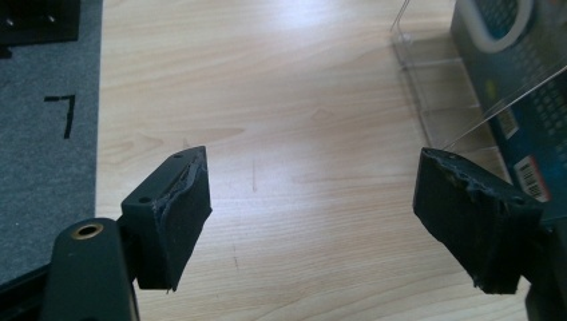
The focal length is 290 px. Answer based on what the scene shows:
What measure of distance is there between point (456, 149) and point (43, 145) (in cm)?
111.9

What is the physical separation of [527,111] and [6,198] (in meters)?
1.19

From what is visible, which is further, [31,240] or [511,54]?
[31,240]

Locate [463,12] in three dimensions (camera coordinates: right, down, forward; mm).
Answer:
(127, -105, 204)

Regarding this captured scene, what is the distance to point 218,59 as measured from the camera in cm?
28.6

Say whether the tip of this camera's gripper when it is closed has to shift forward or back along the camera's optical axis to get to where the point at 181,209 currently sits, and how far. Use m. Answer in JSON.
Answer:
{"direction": "back", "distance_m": 0.034}

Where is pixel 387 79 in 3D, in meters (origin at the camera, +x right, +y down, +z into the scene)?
(0.104, -0.081, 0.290)

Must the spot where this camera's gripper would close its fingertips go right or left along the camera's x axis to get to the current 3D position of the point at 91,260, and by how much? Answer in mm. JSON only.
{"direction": "left", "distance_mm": 47}

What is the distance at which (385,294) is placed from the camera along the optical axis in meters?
0.22

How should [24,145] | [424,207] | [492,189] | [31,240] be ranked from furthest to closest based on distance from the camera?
[24,145] > [31,240] > [424,207] > [492,189]

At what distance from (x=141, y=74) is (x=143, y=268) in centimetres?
25.3

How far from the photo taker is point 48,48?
1029 mm

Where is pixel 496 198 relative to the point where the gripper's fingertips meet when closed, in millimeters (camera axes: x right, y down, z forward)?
(39, 7, -45)

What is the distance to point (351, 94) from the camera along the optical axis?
0.28m

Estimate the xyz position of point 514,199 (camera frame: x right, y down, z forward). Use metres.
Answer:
(0.053, 0.009, 0.066)

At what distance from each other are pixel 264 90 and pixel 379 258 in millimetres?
179

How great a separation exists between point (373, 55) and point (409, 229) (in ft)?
0.58

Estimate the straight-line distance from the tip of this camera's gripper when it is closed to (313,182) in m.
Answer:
0.14

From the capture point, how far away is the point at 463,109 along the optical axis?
0.28 meters

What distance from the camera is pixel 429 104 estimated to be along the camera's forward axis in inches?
11.10

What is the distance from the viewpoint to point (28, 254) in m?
0.79

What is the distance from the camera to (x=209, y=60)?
0.934 feet

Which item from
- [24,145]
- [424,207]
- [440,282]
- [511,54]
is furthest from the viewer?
[24,145]

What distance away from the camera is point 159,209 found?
0.221 feet

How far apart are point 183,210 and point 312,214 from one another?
171mm

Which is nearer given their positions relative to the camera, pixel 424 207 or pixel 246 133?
pixel 424 207

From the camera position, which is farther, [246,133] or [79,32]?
[79,32]
